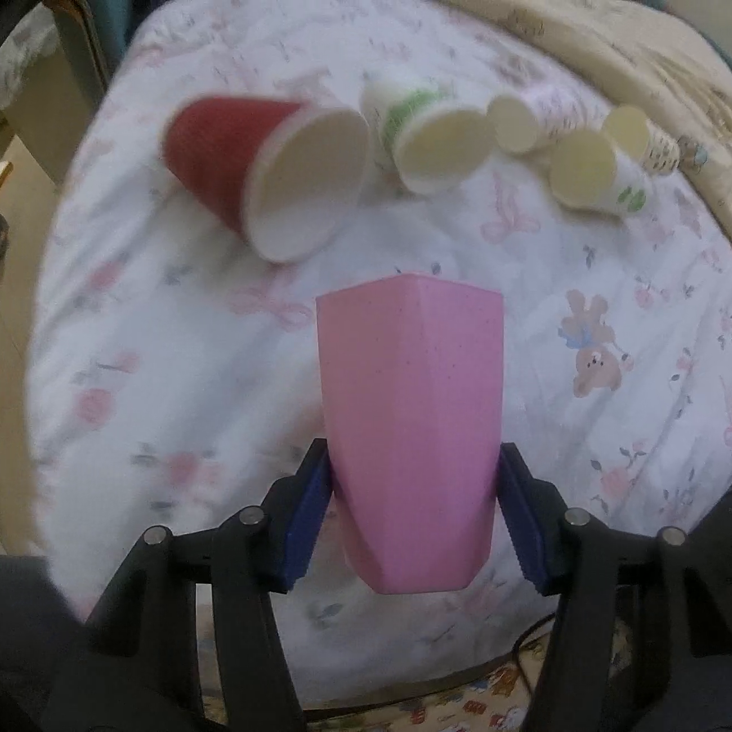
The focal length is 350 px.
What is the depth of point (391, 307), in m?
0.092
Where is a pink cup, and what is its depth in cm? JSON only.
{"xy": [412, 354], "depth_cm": 9.2}
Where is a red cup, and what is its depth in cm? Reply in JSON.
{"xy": [277, 169], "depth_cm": 12.2}
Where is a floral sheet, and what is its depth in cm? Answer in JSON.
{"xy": [174, 379], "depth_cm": 14.2}
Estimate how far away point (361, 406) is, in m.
0.097
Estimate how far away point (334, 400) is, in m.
0.103
